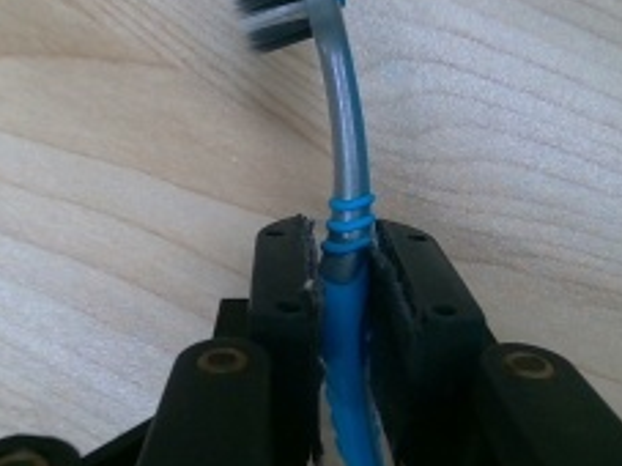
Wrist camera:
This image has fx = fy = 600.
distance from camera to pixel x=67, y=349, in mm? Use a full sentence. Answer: In this image, the depth of pixel x=67, y=349 is roughly 123 mm.
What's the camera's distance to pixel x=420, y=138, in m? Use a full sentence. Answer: The camera is separated from pixel x=420, y=138 by 0.124 m.
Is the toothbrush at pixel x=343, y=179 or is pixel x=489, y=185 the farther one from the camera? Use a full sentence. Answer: Seen from the camera, of the toothbrush at pixel x=343, y=179 and pixel x=489, y=185 the further one is pixel x=489, y=185.
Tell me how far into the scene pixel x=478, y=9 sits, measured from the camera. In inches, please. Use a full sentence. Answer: Relative to the camera, pixel x=478, y=9 sits at a depth of 4.9 in.
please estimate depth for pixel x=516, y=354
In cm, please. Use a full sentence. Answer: The estimated depth of pixel x=516, y=354 from the camera is 7.5 cm.
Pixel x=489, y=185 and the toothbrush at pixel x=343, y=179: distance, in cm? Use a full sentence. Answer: Measured point to point, pixel x=489, y=185 and the toothbrush at pixel x=343, y=179 are 4.6 cm apart.
